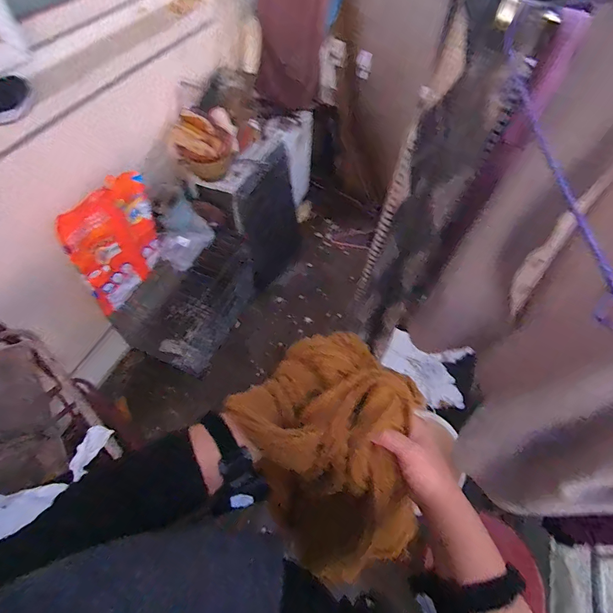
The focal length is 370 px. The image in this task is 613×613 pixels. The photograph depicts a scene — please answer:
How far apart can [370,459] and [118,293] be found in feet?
3.57

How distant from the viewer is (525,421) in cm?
55.3

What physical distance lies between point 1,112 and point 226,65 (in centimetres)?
90.5

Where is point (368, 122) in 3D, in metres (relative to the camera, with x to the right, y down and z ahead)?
(0.356, -1.062, 2.114)

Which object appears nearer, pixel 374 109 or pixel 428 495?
pixel 428 495

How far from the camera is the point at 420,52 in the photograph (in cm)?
186.0

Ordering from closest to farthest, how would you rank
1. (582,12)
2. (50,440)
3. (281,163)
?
(582,12) → (50,440) → (281,163)

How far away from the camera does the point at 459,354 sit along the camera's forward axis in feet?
5.08

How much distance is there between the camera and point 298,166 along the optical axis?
184.0 cm

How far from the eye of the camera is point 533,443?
0.55 meters

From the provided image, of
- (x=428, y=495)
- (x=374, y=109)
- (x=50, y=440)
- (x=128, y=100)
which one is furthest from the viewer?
(x=374, y=109)

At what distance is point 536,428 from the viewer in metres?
0.54

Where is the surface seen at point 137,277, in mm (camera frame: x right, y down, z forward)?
(-570, -98, 1233)

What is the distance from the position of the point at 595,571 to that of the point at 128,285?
61.95 inches

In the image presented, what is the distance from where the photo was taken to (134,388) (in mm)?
1576

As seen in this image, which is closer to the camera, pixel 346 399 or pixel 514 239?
pixel 346 399

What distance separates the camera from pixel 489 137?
1.852ft

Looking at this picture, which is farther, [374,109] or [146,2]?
[374,109]

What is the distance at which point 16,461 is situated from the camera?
0.78 m

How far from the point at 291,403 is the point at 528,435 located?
388 mm

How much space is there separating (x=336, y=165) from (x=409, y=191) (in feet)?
5.83

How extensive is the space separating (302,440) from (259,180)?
130.8cm

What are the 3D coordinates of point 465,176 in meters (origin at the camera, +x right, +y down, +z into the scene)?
(0.271, -0.221, 0.622)
